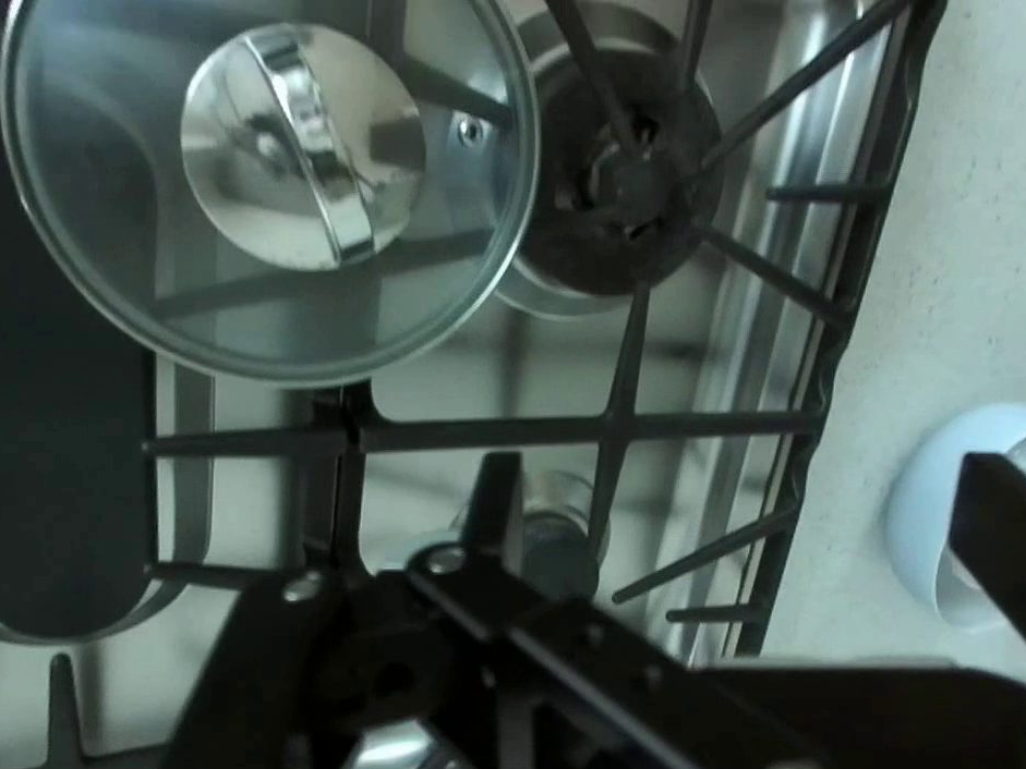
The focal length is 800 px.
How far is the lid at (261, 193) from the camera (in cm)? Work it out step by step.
Actual size ≈ 16.8 cm
Endpoints: (22, 193), (533, 193)
Apparent size = 533 − 22 = 511 px
Distance = focal length × actual size / apparent size = 800 × 16.8 / 511 = 26.3 cm
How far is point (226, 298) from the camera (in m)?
0.293
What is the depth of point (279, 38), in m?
0.237
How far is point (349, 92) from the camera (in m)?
0.252
